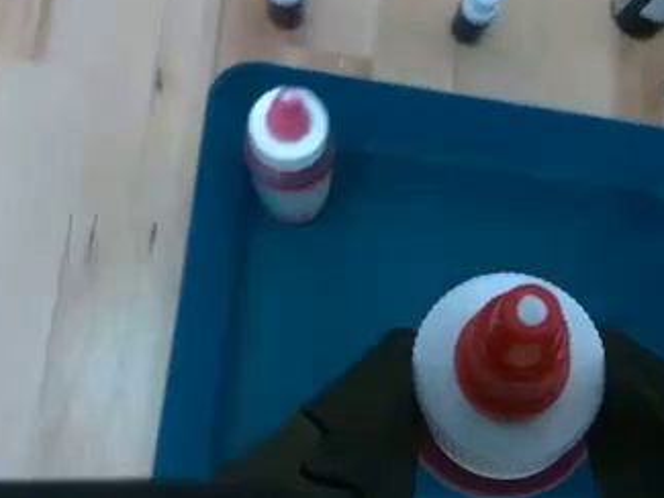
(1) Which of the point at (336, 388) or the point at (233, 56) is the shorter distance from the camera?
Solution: The point at (336, 388).
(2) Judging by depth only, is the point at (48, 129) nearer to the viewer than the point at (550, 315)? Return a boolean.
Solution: False
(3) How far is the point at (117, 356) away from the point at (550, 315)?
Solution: 278 mm.
